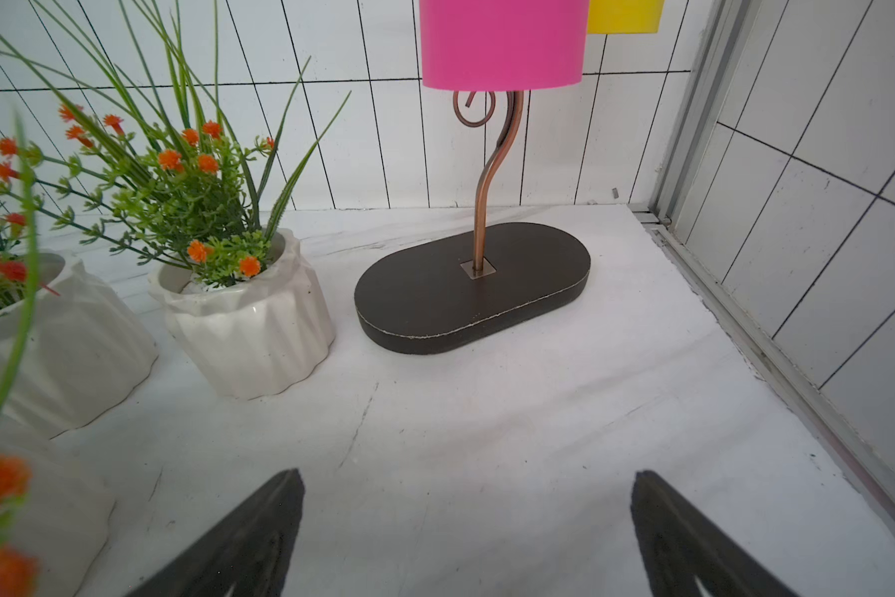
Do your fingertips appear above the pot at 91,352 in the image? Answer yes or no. no
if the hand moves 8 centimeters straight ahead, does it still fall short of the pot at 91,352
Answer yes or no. yes
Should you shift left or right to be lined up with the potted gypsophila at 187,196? left
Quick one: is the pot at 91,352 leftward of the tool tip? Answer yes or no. yes
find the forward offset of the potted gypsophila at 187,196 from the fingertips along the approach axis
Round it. 3 inches
